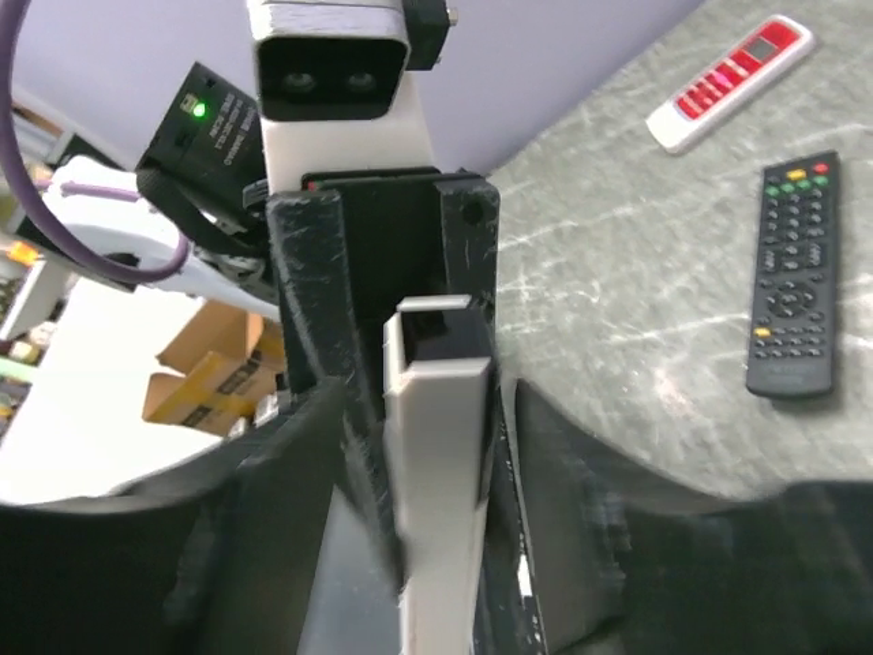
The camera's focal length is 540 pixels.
In the pointing direction, the distance still to close between the jaws and the black remote located at [793, 351] is 118 mm.
For alignment with the black remote located at [793, 351], the direction of travel is right.
